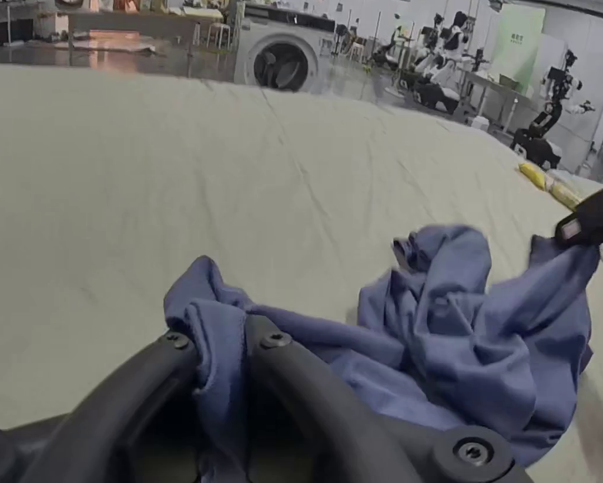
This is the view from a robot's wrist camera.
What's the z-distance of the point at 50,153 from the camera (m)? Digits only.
0.379
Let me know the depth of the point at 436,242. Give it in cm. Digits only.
39.8
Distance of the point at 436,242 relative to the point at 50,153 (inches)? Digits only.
21.6
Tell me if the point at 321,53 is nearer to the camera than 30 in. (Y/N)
N.
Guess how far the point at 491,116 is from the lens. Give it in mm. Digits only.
5368
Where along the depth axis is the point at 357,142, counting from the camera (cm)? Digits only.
71.7
